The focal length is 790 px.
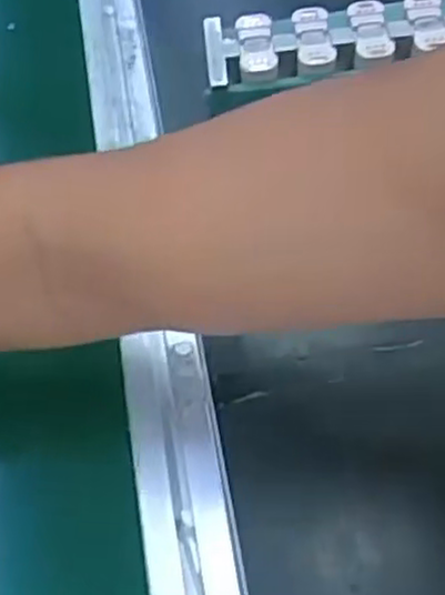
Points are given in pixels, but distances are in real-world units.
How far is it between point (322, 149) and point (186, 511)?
0.687 ft

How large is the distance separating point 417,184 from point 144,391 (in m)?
0.212

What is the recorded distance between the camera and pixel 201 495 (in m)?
0.385

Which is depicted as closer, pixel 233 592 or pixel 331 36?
pixel 233 592

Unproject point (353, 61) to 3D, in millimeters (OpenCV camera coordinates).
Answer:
(74, -133, 432)

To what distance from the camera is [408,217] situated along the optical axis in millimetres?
227

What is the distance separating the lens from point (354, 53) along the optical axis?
434 millimetres

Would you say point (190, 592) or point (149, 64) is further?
point (149, 64)

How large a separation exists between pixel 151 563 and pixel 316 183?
0.211 metres

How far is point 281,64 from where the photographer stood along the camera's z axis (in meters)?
0.432

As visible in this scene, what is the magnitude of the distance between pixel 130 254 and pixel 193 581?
169 mm

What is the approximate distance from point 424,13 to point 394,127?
0.251 m

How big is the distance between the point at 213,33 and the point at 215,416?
216 millimetres

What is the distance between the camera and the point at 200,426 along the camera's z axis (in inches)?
15.58

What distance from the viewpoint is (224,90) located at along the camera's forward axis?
43.3 centimetres

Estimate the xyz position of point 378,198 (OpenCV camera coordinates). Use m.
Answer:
(0.046, -0.029, 0.230)

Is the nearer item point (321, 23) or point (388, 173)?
point (388, 173)

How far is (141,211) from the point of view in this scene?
267 millimetres

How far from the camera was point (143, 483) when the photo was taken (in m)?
0.384

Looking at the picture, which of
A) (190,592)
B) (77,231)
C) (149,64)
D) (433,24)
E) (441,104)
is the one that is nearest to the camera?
(441,104)

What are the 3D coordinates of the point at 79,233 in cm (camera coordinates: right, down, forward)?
(-5.1, -2.3, 28.0)

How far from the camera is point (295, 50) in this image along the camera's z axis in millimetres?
435

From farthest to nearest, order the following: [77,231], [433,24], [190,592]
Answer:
1. [433,24]
2. [190,592]
3. [77,231]
